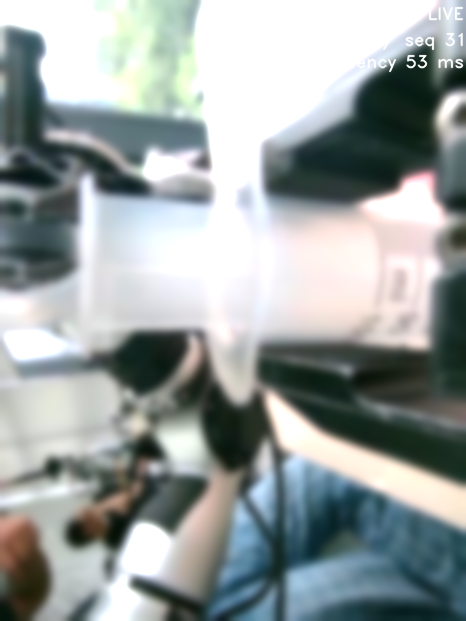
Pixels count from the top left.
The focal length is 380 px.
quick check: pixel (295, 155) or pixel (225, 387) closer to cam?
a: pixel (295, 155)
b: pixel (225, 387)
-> a
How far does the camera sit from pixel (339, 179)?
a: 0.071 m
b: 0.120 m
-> a
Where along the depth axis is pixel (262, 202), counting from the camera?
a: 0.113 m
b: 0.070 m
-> b
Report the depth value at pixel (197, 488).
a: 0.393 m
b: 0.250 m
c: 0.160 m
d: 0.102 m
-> b
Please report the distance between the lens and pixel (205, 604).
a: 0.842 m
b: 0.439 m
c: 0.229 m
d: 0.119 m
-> c
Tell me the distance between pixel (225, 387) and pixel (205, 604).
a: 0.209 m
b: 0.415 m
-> a
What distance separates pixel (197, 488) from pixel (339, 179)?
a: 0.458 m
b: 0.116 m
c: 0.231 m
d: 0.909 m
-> c
